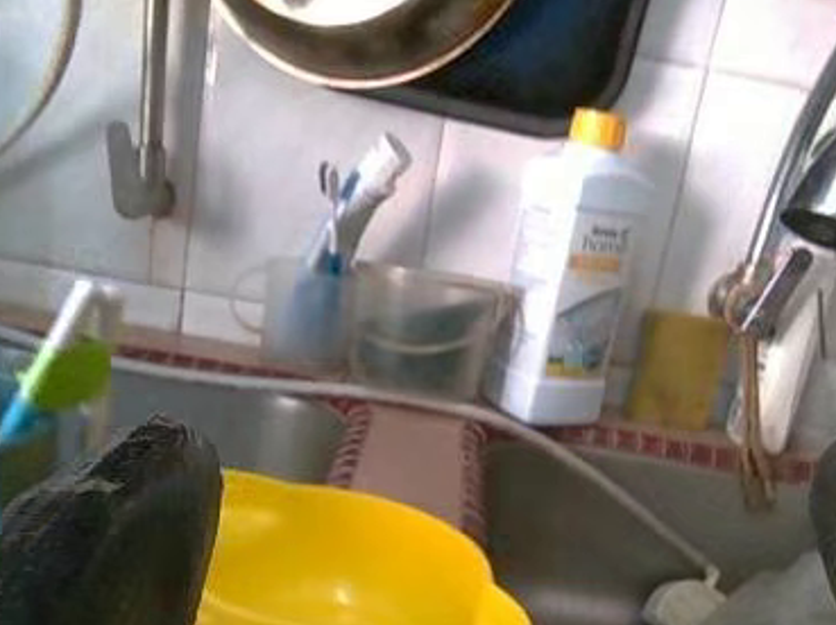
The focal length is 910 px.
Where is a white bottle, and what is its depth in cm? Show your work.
Location: (585, 200)
Edges: (532, 423), (605, 114)
Size in pixels = sqrt((605 - 532)^2 + (423 - 114)^2) = 318 px
Real size: about 22.6 cm
Distance from the camera = focal length * real size / size in pixels = 910 * 22.6 / 318 = 64.7 cm
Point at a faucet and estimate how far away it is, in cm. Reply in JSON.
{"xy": [832, 182], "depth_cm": 50.2}
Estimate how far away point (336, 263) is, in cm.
68.6
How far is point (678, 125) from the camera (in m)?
0.710
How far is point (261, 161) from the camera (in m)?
0.726
